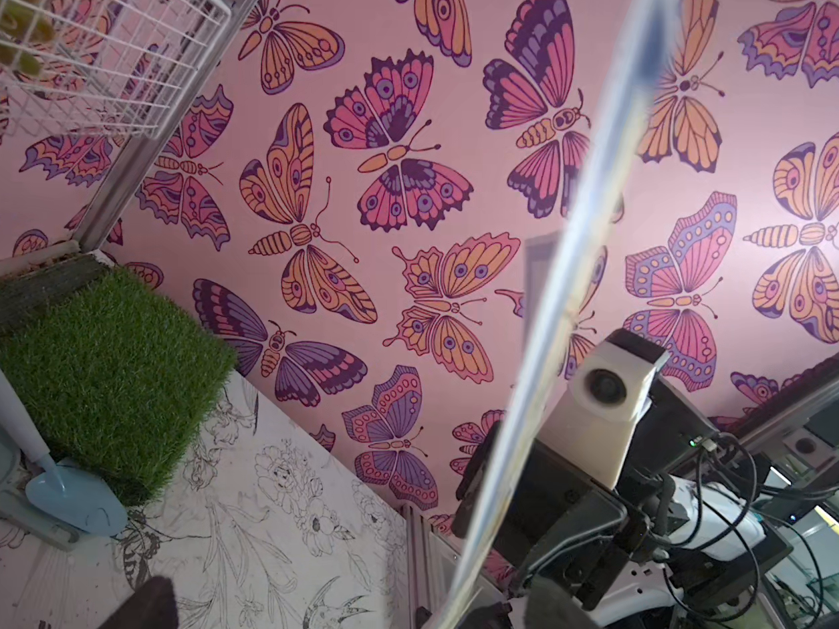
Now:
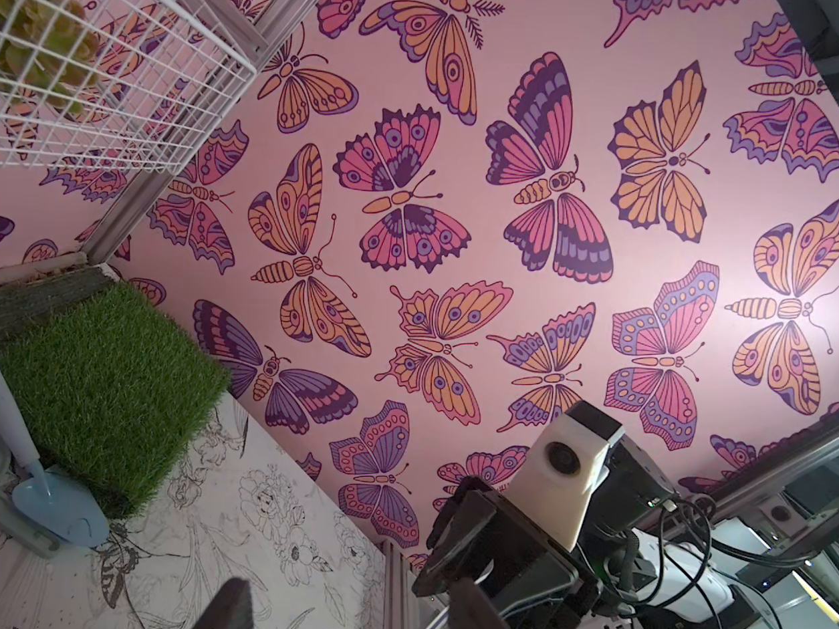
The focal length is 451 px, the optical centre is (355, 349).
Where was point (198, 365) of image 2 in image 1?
[203, 345]
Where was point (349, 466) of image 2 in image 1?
[363, 434]
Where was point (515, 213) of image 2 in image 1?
[518, 158]
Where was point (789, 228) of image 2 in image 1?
[811, 147]
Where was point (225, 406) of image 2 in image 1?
[234, 384]
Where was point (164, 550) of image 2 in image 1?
[184, 532]
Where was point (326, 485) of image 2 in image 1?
[342, 455]
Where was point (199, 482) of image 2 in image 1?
[214, 462]
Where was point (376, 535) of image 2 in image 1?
[395, 500]
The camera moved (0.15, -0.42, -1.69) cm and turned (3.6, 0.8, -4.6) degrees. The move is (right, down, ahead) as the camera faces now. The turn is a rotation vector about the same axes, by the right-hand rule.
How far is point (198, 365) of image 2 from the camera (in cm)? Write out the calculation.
Same point in image 1: (203, 345)
Lens distortion: small
Without the rotation = (203, 345) rotated by (-3.6, -0.8, 4.6) degrees = (196, 361)
Shift in y = 361 - 365 = -4 px, too small to triangulate
Depth ≈ 72.1 cm
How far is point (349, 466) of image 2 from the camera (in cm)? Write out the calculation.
Same point in image 1: (363, 434)
Lens distortion: small
Without the rotation = (363, 434) rotated by (-3.6, -0.8, 4.6) degrees = (349, 464)
Shift in y = 464 - 466 = -2 px, too small to triangulate
Depth ≈ 85.9 cm
